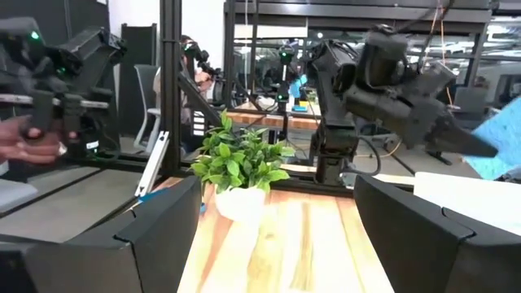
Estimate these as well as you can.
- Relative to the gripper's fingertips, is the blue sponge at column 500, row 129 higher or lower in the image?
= higher
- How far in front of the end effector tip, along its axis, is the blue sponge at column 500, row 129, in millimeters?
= 216
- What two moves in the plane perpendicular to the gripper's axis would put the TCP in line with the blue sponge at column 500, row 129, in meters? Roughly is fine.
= 0.29 to the right, then 0.04 down
